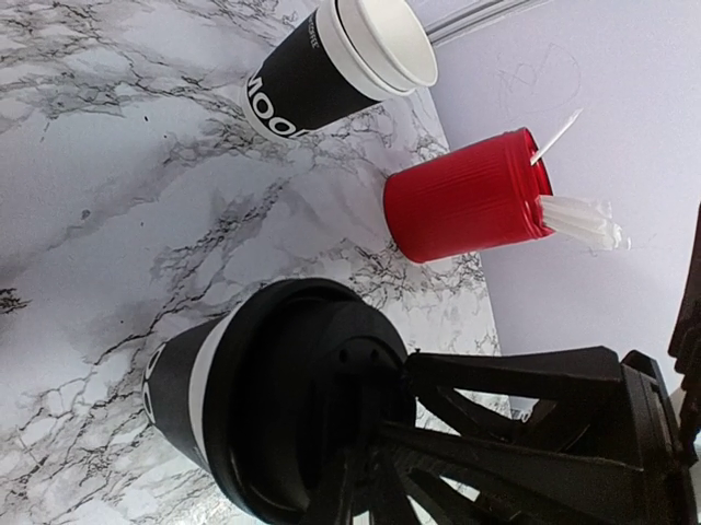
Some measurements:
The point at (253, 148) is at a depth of 25.4 centimetres.
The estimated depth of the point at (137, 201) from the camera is 18.1 centimetres.
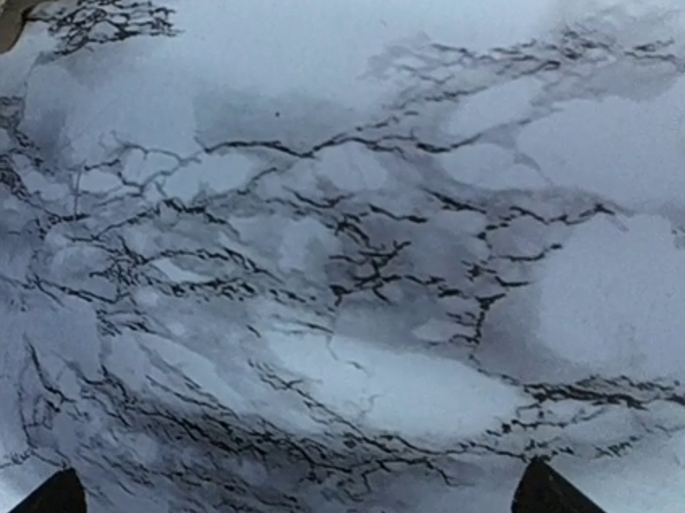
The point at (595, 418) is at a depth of 13.7 centimetres.
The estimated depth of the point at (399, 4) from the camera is 15.5 centimetres.
